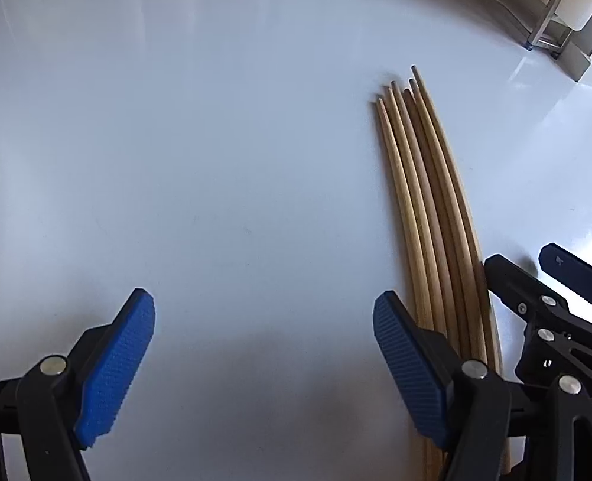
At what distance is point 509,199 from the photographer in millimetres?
214

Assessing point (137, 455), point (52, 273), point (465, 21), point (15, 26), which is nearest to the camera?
point (137, 455)

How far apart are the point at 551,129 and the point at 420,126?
0.18m

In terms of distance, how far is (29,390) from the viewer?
0.198ft

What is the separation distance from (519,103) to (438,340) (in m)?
0.29

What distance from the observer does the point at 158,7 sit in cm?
24.1

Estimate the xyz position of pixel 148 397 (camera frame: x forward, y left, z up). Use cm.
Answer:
(12.6, 5.7, -6.5)

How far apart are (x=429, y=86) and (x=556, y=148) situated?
0.456ft

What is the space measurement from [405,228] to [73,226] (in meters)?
0.17

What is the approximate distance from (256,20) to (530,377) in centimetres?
29.4

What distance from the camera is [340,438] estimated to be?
134 millimetres

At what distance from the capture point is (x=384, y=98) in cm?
23.2

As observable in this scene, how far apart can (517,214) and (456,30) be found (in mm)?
238

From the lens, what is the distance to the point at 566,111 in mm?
301

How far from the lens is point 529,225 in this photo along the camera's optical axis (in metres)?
0.21

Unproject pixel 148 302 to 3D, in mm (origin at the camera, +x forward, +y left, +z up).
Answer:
(112, 49, -22)

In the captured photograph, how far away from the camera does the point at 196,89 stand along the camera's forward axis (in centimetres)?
20.3

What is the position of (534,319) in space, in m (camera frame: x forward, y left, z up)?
(0.125, -0.100, -0.036)

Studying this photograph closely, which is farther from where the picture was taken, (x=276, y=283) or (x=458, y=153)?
(x=458, y=153)

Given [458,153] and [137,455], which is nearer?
[137,455]

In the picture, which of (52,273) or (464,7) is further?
(464,7)

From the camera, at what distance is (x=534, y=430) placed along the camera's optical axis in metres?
0.07

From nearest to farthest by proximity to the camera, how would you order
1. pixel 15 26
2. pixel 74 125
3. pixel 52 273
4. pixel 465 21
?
pixel 52 273 → pixel 74 125 → pixel 15 26 → pixel 465 21
